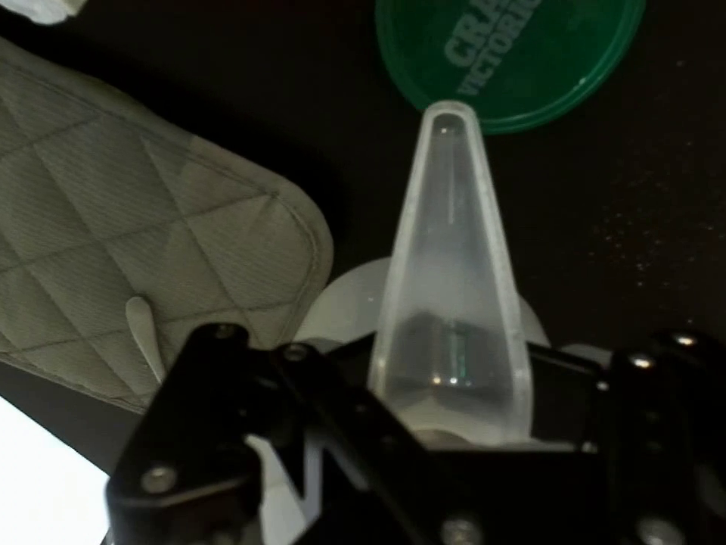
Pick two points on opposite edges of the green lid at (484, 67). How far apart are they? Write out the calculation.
Physical size ≈ 8.0 cm
Opposite edges: (386, 67), (615, 67)
Apparent size = 615 - 386 = 229 px
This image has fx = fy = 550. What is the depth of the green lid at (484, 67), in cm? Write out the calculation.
Distance = focal length × physical size / apparent size = 550 × 8.0 / 229 = 19.2 cm
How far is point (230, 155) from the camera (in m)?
0.231
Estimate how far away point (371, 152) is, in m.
0.233
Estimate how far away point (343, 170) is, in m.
0.241
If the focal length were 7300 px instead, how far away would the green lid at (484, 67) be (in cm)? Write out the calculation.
Distance = focal length × physical size / apparent size = 7300 × 8.0 / 229 = 255.0 cm
